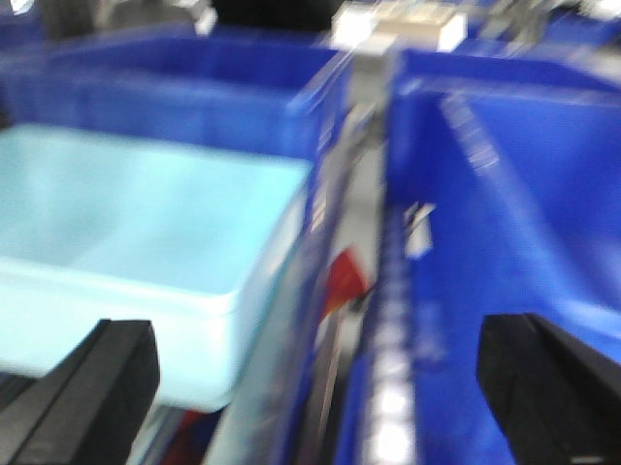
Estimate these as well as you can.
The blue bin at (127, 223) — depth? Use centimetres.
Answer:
51 cm.
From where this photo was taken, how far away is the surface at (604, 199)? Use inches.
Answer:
23 in.
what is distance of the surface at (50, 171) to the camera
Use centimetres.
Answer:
46 cm.
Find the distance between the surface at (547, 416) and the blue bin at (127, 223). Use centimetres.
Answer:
49 cm.
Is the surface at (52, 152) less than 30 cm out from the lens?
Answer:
Nope.
